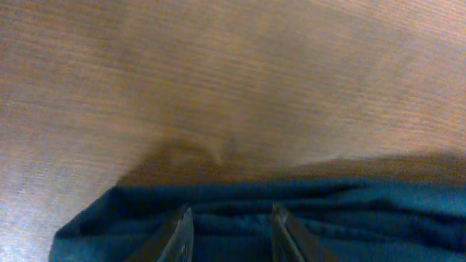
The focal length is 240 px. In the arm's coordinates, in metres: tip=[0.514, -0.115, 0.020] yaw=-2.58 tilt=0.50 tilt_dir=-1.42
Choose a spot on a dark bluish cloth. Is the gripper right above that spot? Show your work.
Dark bluish cloth: pixel (376, 221)
Spot straight below the gripper: (219, 194)
Error right in the image ≈ 0.098 m
Error up in the image ≈ -0.021 m
Image right, in the arm's axes = (cos(yaw), sin(yaw)) = (cos(-2.58), sin(-2.58)) = (-0.846, -0.533)
Image up, in the arm's axes = (-sin(yaw), cos(yaw)) = (0.533, -0.846)
Move = error right × image right + error up × image up = 0.098 × (-0.846, -0.533) + (-0.021) × (0.533, -0.846) = (-0.094, -0.034) m
Goal = tip + move = (0.514, -0.115) + (-0.094, -0.034) = (0.420, -0.149) m
Length of the move = √((-0.094)² + (-0.034)²) = 0.100 m
Lined up (within 0.02 m)? 0.100 ≥ 0.02, so no
